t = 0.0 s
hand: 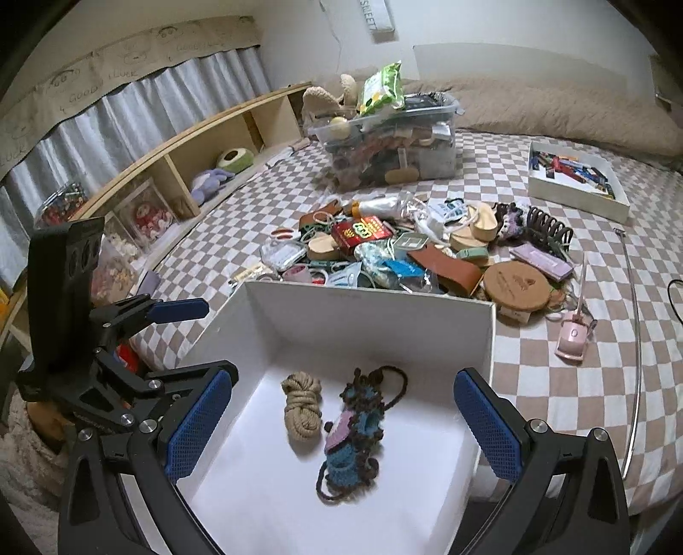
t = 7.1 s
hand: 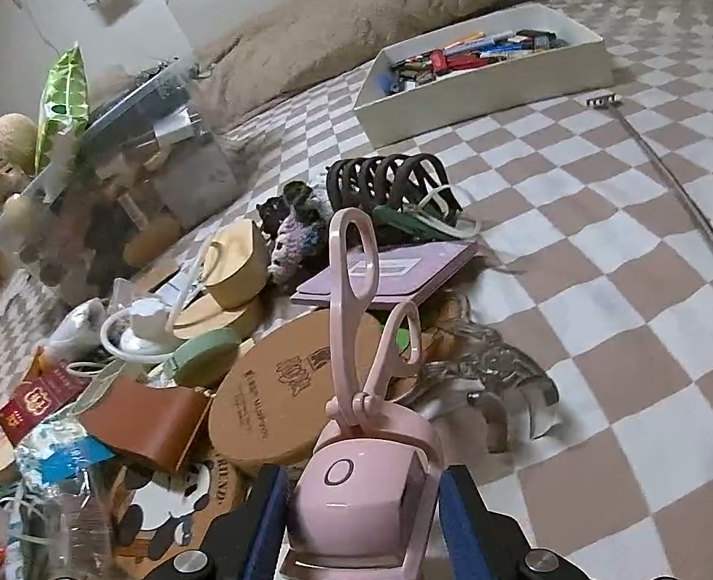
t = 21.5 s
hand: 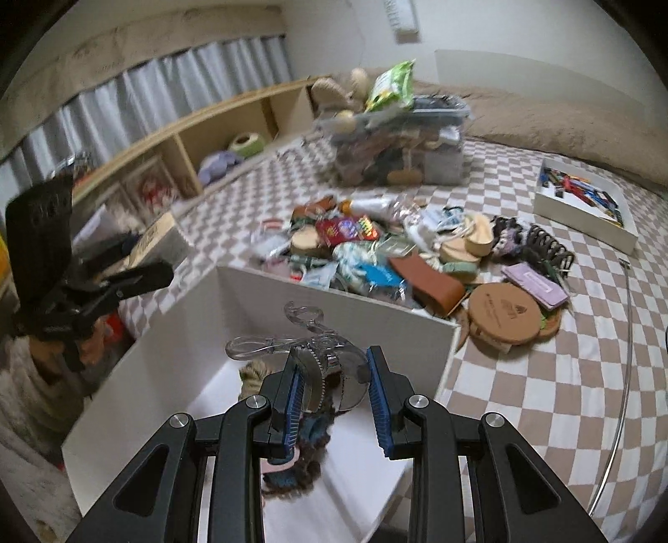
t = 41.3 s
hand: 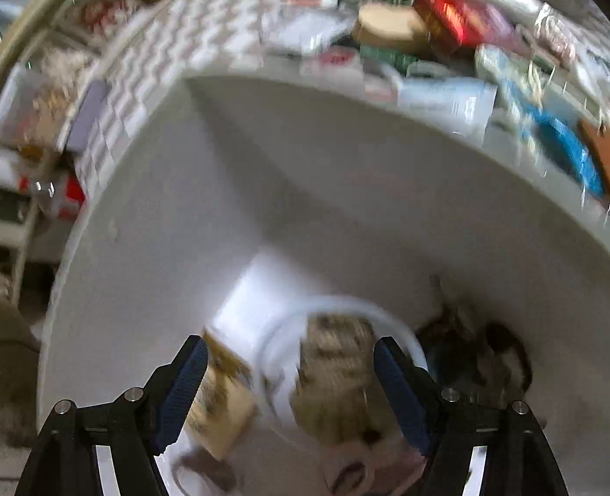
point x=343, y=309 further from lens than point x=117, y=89 no
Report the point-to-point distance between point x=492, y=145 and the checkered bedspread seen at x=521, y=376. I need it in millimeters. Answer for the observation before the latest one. 871 millimetres
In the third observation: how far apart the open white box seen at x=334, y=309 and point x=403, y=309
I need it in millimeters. 61 millimetres
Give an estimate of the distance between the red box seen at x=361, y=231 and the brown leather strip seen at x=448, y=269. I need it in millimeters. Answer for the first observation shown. 161 millimetres
